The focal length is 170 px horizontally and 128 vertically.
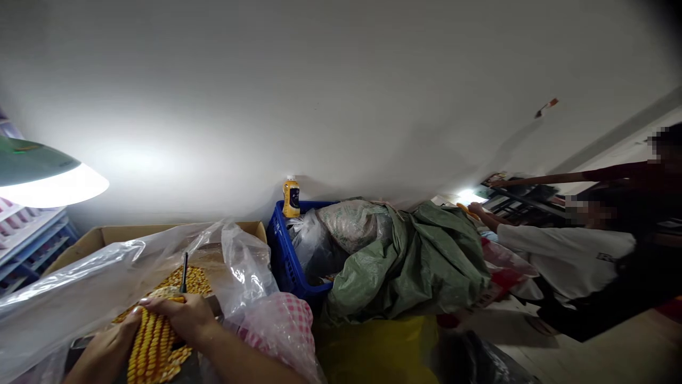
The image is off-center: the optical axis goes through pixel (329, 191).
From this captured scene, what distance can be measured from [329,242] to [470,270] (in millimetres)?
425

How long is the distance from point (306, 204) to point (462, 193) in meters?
1.47

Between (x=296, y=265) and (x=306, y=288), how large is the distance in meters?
0.08

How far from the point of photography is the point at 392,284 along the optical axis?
436 mm

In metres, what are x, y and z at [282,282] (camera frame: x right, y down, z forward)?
(-0.159, 0.406, 0.561)

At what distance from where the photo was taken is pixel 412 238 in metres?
0.54

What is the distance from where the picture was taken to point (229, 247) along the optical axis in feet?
1.35

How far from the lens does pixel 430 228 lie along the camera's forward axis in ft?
1.67

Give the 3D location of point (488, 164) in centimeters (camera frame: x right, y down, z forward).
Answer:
(140.0, -31.5, 146.7)

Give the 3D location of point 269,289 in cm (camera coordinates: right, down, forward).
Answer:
(-10.9, 23.4, 30.1)

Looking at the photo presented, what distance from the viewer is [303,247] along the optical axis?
1.895 ft

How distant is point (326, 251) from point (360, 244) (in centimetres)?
13.8

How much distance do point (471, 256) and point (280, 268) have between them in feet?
1.91

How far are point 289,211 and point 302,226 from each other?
92mm

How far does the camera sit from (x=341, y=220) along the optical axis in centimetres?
62.8

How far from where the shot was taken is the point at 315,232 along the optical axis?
0.63m

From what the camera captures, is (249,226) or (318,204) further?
(318,204)

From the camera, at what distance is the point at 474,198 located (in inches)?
60.91

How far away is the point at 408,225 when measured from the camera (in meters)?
0.59
